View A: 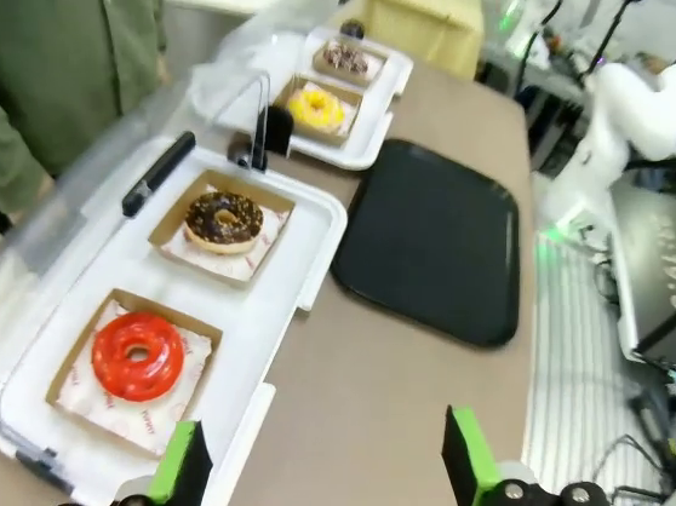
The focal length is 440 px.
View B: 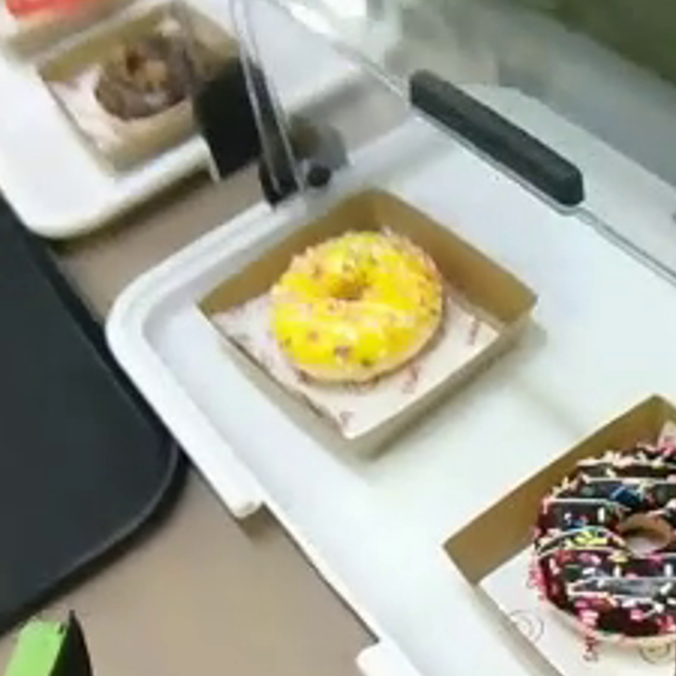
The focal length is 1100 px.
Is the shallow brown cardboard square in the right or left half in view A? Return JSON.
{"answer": "left"}
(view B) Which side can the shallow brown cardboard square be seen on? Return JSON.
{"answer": "right"}
